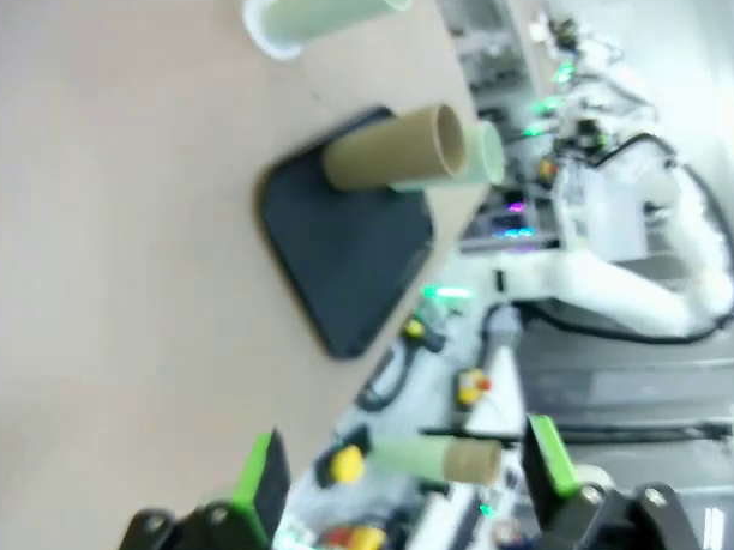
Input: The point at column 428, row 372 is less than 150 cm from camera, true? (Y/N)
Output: Y.
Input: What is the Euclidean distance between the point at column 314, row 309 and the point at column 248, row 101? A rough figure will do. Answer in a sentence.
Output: It's about 24 cm.
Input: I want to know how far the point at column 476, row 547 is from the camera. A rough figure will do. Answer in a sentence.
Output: It's 103 cm away.
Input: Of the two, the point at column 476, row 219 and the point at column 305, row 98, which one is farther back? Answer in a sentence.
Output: I think the point at column 476, row 219.
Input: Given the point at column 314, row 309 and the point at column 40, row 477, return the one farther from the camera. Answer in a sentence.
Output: The point at column 314, row 309, it's more distant.
